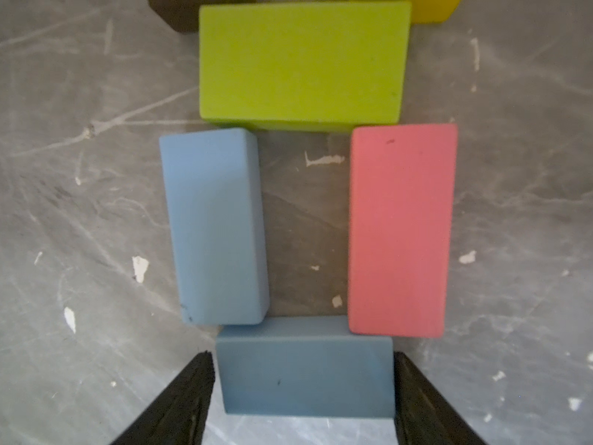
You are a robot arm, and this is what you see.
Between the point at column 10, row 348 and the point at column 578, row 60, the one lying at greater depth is the point at column 10, row 348.
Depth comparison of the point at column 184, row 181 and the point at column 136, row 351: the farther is the point at column 136, row 351.
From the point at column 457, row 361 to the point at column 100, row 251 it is 0.128 metres.
